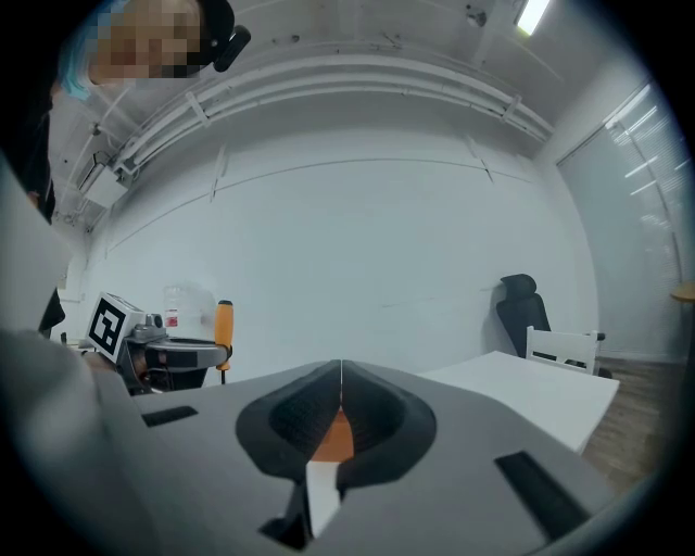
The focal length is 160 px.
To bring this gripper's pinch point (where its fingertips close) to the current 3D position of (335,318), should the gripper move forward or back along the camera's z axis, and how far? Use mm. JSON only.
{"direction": "forward", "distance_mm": 806}

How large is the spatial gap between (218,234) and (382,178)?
4.170ft

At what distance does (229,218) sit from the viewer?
3.375 ft

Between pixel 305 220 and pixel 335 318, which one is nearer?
pixel 335 318

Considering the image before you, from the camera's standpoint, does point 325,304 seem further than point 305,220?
No

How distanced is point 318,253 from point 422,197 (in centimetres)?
84.6

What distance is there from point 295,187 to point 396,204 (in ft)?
2.370

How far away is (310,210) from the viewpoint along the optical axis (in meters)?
1.029

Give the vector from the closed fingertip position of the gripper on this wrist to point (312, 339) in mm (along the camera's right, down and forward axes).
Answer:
(-191, 300, 787)

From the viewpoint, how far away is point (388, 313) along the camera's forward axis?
91.8 centimetres

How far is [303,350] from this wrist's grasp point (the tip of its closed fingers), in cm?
89.0

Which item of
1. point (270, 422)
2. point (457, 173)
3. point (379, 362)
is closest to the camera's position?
point (270, 422)

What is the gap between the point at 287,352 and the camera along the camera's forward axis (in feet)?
2.885

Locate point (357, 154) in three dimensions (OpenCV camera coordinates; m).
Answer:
(0.086, -0.972, 1.121)

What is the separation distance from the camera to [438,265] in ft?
3.181

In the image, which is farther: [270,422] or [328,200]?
[328,200]

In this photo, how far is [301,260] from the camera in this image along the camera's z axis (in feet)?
3.184

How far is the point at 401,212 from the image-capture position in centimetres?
103.0

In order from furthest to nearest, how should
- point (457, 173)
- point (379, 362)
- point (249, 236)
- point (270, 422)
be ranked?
point (457, 173) → point (249, 236) → point (379, 362) → point (270, 422)

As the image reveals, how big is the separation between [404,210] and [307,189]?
685mm

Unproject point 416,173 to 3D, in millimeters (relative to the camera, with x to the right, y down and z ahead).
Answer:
(540, -812, 1096)

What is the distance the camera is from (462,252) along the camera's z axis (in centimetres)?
98.7

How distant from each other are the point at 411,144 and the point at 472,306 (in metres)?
1.412

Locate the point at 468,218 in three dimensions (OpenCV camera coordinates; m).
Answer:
(0.916, -0.443, 1.034)

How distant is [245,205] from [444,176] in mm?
1571

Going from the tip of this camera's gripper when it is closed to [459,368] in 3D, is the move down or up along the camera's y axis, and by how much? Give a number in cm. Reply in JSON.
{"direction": "down", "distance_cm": 34.2}

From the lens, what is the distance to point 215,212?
1043mm
